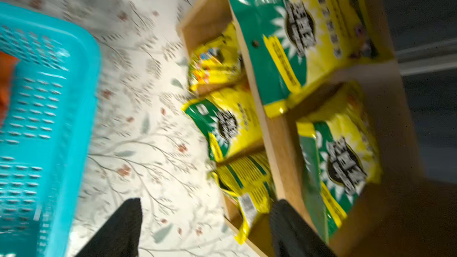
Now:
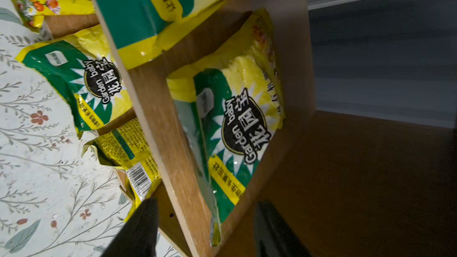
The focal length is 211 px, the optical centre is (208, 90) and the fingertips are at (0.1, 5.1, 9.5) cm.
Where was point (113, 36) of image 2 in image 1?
[261, 99]
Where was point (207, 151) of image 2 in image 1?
[319, 174]
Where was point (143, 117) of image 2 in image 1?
[271, 148]
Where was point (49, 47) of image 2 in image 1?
[199, 102]
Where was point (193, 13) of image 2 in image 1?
[306, 86]
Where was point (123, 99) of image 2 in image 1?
[237, 141]
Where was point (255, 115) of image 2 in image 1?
[351, 158]
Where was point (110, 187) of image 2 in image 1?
[216, 214]
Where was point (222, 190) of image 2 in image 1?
[328, 209]
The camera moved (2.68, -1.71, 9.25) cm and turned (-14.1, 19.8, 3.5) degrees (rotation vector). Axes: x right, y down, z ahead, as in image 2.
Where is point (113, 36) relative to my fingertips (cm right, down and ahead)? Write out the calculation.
In image 1: (261, 99)
Lens distortion: small
Corrected for the turn = (261, 99) rotated by (14.1, -19.8, -3.5) degrees = (186, 45)
Parallax in x = 186 - 113 = 73 px
Pixels from centre = 186 - 208 = -22 px
Depth = (focal length · move right - pixels from centre · move ahead) / parallax = (211 · 2.68 - (-22) · 9.25) / 73 = (565.48 - (-203.5)) / 73 = 768.98 / 73 = 10.5 cm
Right of the camera ≈ -4.7 cm
Down from the camera ≈ -2.5 cm
From the fingertips = (right, down, depth) - fingertips = (-4.7, -2.5, 10.5) - (0.1, 5.1, 9.5) = (-4.8, -7.6, 1.0) cm
Between the fingers? no
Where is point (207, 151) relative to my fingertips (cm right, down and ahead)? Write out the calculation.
In image 1: (319, 174)
Lens distortion: small, but non-square pixels can throw off triangulation
Depth ≈ 11.7 cm
Right of the camera ≈ -0.1 cm
Down from the camera ≈ 3.2 cm
From the fingertips = (right, down, depth) - fingertips = (-0.1, 3.2, 11.7) - (0.1, 5.1, 9.5) = (-0.2, -1.9, 2.2) cm
Between the fingers? no
